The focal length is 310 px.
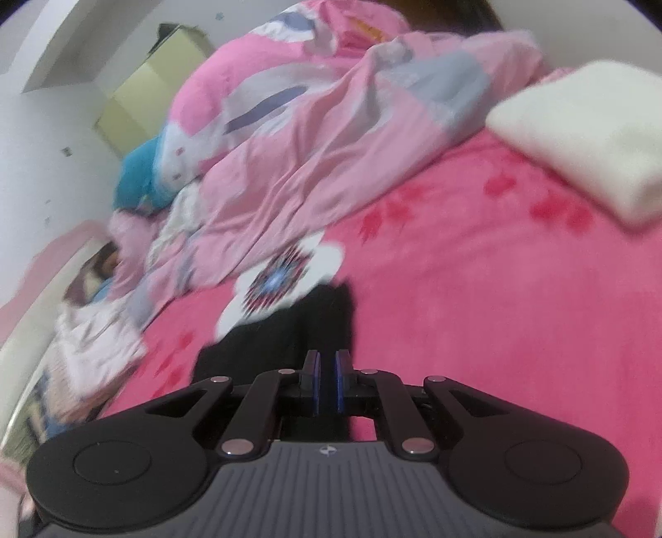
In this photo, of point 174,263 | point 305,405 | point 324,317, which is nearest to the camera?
point 305,405

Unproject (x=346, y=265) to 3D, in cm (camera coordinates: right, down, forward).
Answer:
(2.1, -2.4, 37.4)

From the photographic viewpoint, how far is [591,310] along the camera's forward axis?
14.7cm

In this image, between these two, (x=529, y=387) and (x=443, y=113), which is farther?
(x=443, y=113)

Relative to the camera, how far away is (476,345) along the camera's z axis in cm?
19.3

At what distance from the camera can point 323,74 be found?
59.0cm

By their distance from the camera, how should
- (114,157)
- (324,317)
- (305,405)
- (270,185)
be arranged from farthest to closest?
1. (114,157)
2. (270,185)
3. (324,317)
4. (305,405)

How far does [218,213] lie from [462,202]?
51.7cm

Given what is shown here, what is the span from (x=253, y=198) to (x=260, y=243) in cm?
12.1

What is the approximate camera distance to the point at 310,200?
49.3 cm

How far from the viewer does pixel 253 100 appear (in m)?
0.64

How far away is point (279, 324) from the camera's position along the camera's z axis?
0.34 metres

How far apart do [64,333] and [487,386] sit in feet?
2.98

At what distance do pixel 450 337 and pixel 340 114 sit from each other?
426 mm

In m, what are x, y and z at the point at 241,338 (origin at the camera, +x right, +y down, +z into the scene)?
(-0.108, 0.065, 0.370)

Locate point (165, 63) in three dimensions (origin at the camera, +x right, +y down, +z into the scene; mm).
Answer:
(-1146, -1556, 1531)

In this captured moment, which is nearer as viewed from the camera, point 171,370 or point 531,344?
point 531,344

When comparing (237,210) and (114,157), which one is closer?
(237,210)

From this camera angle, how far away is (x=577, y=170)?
19.0cm

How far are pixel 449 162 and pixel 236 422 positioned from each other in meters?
0.42

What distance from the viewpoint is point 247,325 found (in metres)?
0.39

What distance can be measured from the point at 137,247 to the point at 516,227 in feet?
3.63

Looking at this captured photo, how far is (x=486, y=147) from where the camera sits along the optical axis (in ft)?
1.16
